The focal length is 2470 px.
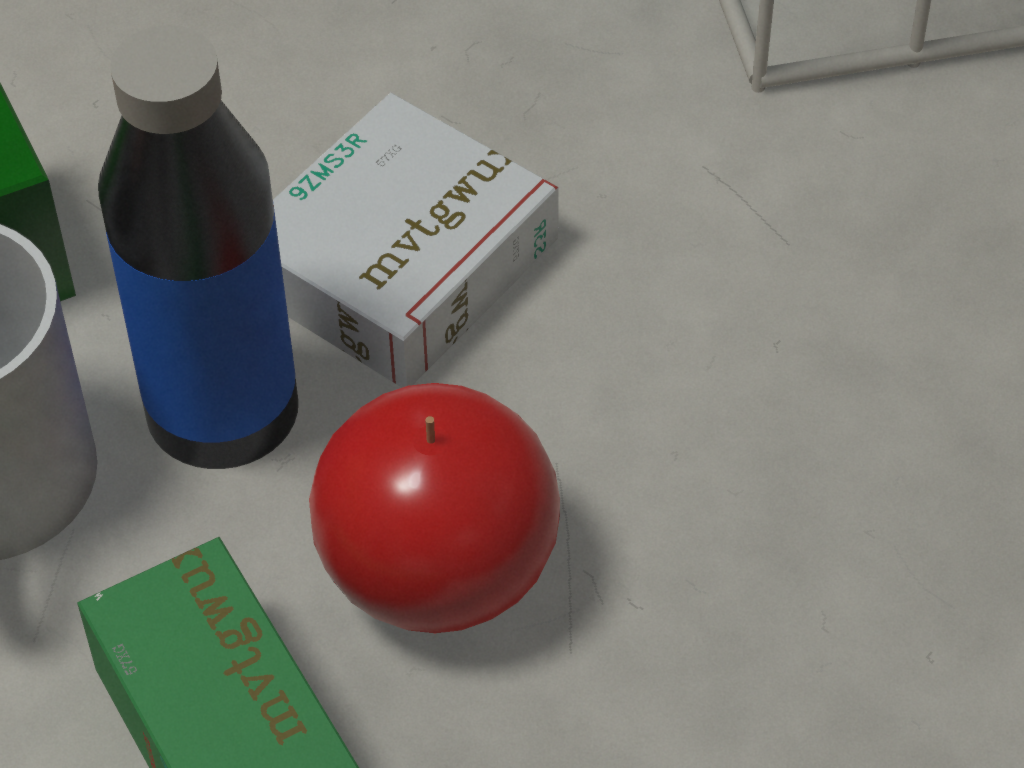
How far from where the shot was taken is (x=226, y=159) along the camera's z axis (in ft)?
2.337

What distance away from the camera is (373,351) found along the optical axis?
0.822m

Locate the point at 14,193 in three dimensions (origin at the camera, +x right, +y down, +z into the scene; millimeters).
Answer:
(-161, -62, 801)

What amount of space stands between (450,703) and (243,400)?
117 millimetres

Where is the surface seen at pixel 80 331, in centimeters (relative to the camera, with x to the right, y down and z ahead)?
(-14.7, -1.8, 84.3)

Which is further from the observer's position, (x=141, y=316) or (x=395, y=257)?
(x=395, y=257)

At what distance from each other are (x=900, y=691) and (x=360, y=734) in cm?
16.5

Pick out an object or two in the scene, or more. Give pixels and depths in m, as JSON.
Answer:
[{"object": "bottle", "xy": [196, 256], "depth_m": 0.723}]

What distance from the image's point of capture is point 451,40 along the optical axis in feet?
3.038

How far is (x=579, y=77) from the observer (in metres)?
0.914

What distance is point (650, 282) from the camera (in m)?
0.854

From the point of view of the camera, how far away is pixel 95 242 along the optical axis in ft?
2.845

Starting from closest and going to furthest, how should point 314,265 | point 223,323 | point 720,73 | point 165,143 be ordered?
point 165,143 → point 223,323 → point 314,265 → point 720,73

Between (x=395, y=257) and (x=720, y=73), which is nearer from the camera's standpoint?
(x=395, y=257)

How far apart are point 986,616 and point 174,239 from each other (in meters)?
0.277

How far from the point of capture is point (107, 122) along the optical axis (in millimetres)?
902

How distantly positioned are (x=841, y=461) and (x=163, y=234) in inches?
9.38

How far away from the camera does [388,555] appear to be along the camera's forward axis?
28.41 inches
